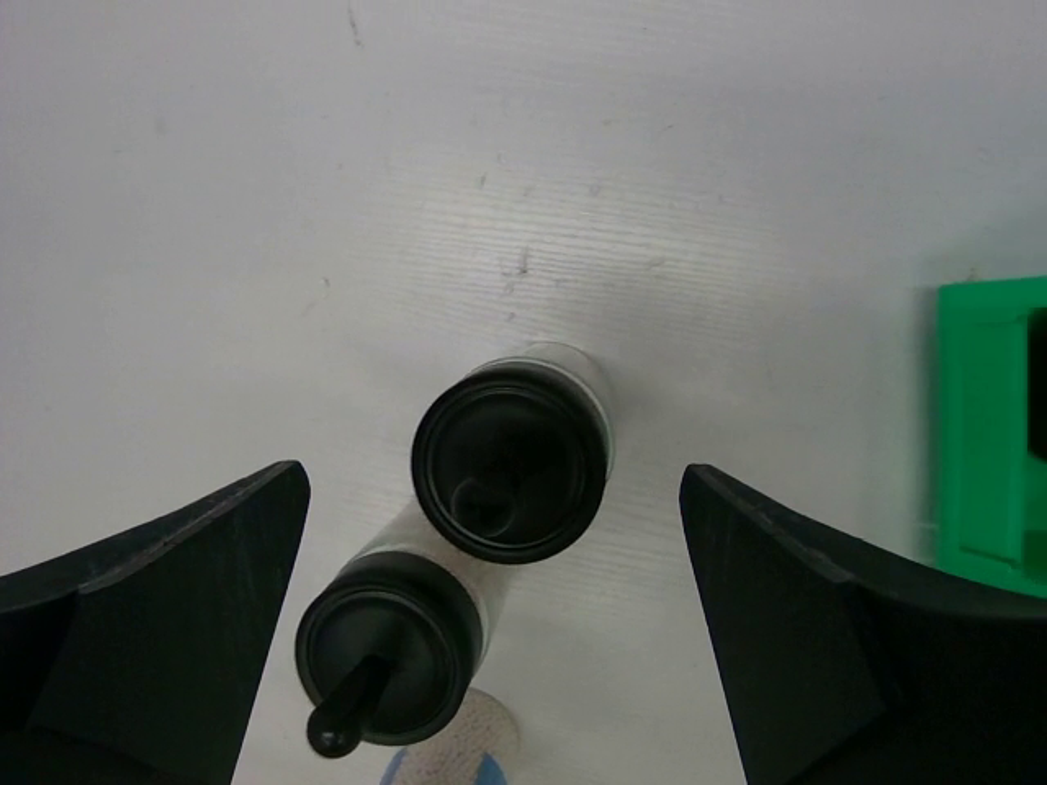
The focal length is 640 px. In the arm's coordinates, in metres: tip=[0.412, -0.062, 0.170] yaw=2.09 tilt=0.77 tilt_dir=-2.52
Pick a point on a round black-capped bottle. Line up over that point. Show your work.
Round black-capped bottle: at (514, 445)
Going straight down, the gripper lands at: (514, 443)
Gap right in the picture ≈ 0.000 m
Gap up in the picture ≈ 0.000 m
Picture right, in the arm's axes = (cos(yaw), sin(yaw)) = (cos(2.09), sin(2.09)) = (-0.496, 0.868)
Picture up, in the arm's axes = (-sin(yaw), cos(yaw)) = (-0.868, -0.496)
Move = gap right · picture right + gap up · picture up = 0.000 · (-0.496, 0.868) + 0.000 · (-0.868, -0.496) = (0.000, 0.000) m
Target = tip + move = (0.412, -0.062) + (0.000, 0.000) = (0.412, -0.062) m
Length of the move = √(0.000² + 0.000²) = 0.000 m
Already lined up (within 0.02 m)? 0.000 < 0.02, so yes
